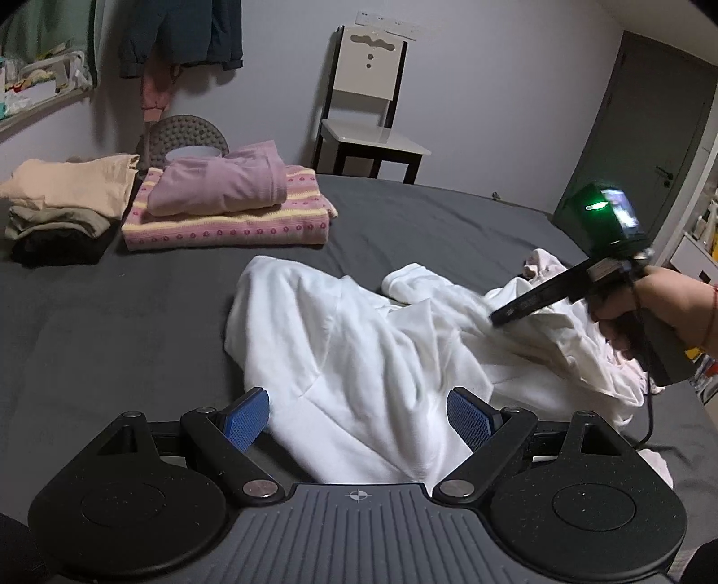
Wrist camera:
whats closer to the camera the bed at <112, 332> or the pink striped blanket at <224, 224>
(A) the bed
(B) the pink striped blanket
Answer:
A
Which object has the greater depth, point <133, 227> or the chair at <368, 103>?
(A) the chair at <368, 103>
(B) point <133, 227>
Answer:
A
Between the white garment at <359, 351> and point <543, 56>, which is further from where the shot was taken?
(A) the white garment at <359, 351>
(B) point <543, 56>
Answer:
B
